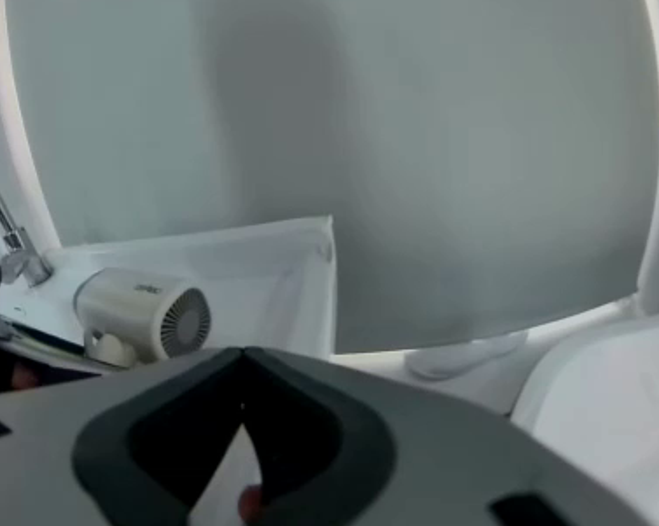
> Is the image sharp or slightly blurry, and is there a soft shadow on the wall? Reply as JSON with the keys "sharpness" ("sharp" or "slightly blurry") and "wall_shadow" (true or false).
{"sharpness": "slightly blurry", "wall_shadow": true}
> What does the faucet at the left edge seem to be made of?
Shiny metal, likely chrome
> how far is it the plain grey wall near (385, 79) to the spot at pixel (182, 217)
Measure in cm.
42.0cm
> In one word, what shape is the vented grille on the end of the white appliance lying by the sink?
Round
